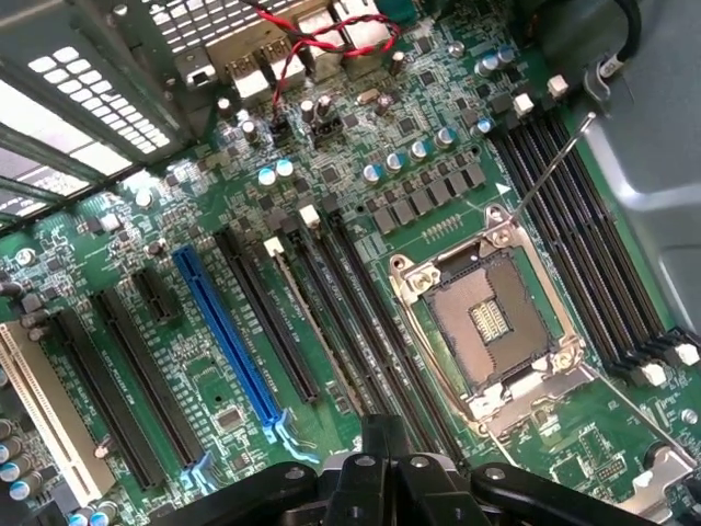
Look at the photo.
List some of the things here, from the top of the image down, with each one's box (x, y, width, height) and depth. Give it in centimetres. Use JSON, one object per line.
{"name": "green computer motherboard", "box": [0, 5, 701, 521], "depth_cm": 20.5}
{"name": "cylindrical capacitor", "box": [389, 50, 16, 26], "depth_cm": 20.4}
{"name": "cylindrical capacitor", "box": [474, 55, 25, 22], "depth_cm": 21.2}
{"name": "cylindrical capacitor", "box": [300, 100, 14, 24], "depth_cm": 19.8}
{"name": "cylindrical capacitor", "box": [241, 121, 17, 23], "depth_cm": 19.6}
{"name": "cylindrical capacitor", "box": [435, 127, 22, 22], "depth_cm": 20.9}
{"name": "cylindrical capacitor", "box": [410, 140, 18, 22], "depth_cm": 20.7}
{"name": "cylindrical capacitor", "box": [363, 164, 18, 21], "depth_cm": 20.5}
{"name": "black expansion slot", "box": [323, 196, 145, 272], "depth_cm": 20.6}
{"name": "black expansion slot", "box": [283, 218, 110, 196], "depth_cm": 20.6}
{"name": "black expansion slot", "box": [214, 227, 106, 176], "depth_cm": 20.0}
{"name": "blue expansion slot", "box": [172, 245, 111, 185], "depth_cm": 19.6}
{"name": "black expansion slot", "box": [131, 266, 49, 56], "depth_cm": 19.2}
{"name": "black memory slot", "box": [91, 288, 113, 179], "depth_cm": 19.4}
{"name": "black memory slot", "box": [50, 309, 115, 181], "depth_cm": 19.2}
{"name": "beige expansion slot", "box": [0, 322, 115, 184], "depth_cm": 18.1}
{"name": "cylindrical capacitor", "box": [9, 472, 34, 29], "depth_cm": 18.6}

